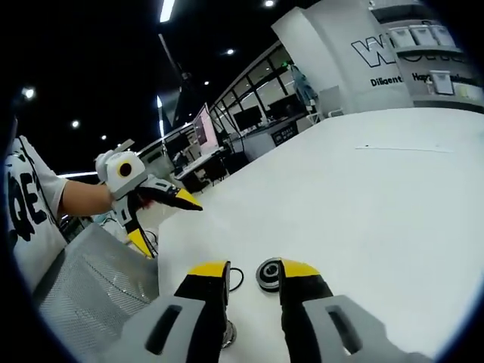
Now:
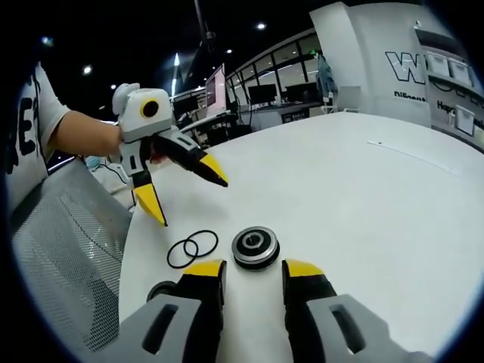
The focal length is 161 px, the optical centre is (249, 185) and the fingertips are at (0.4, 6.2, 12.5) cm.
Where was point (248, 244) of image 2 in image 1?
[268, 273]
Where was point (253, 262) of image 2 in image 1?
[275, 286]
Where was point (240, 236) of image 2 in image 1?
[261, 268]
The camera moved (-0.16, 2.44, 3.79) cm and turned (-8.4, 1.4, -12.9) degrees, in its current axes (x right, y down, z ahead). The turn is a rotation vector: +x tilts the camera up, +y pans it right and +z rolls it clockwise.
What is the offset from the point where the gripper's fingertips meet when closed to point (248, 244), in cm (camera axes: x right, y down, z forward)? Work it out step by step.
Match in image 1: (268, 273)
Lens distortion: too large to triangulate
Estimated depth ≈ 13.5 cm
Right of the camera ≈ -0.1 cm
Down from the camera ≈ 5.2 cm
Offset = (right, down, depth) - fingertips = (-0.1, 5.2, 13.5) - (0.4, 6.2, 12.5) = (-0.5, -1.0, 1.0) cm
If I closed now, would that point be between the fingertips? maybe
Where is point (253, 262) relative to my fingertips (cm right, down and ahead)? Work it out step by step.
Match in image 1: (275, 286)
Lens distortion: too large to triangulate
Estimated depth ≈ 12.3 cm
Right of the camera ≈ 0.4 cm
Down from the camera ≈ 6.4 cm
Offset = (right, down, depth) - fingertips = (0.4, 6.4, 12.3) - (0.4, 6.2, 12.5) = (0.0, 0.2, -0.2) cm
If I closed now, would that point be between the fingertips? yes
